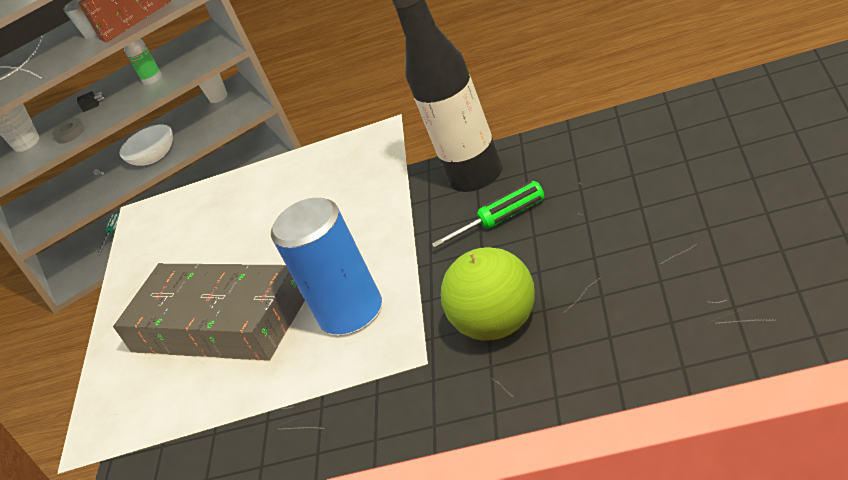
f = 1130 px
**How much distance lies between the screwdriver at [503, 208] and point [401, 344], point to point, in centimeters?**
About 17.5 centimeters, straight-line.

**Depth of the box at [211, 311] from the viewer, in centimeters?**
Somewhere near 109.3 centimeters.

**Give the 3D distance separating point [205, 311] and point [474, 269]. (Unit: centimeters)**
Roughly 29.5 centimeters.

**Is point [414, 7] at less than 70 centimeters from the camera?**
no

